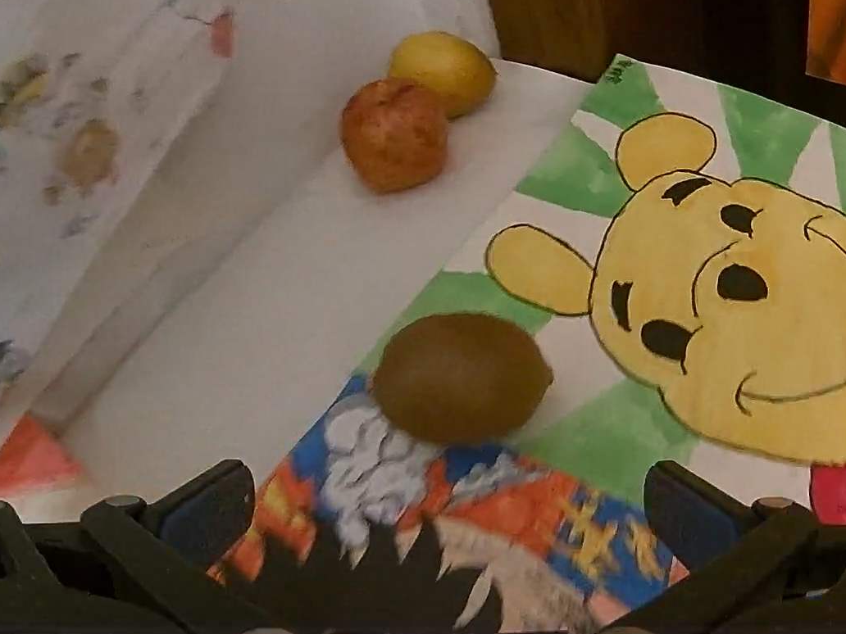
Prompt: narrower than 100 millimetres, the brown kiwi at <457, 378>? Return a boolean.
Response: true

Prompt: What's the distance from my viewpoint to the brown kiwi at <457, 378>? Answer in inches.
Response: Approximately 8.2 inches.

